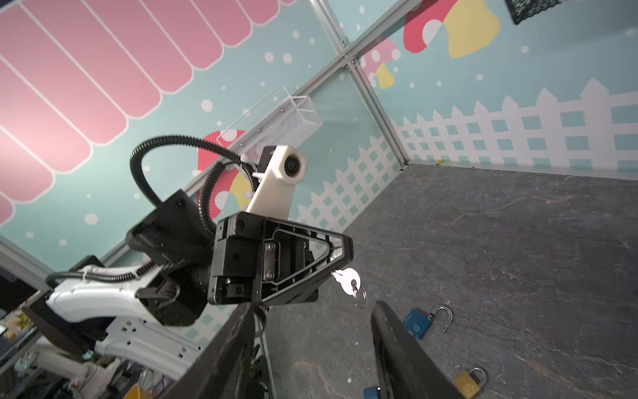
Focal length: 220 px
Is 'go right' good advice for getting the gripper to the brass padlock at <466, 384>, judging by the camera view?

yes

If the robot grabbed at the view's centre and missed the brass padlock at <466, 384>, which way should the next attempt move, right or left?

right

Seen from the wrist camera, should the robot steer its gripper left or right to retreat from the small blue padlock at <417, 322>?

left

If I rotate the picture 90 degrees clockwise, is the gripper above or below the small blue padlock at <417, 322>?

above

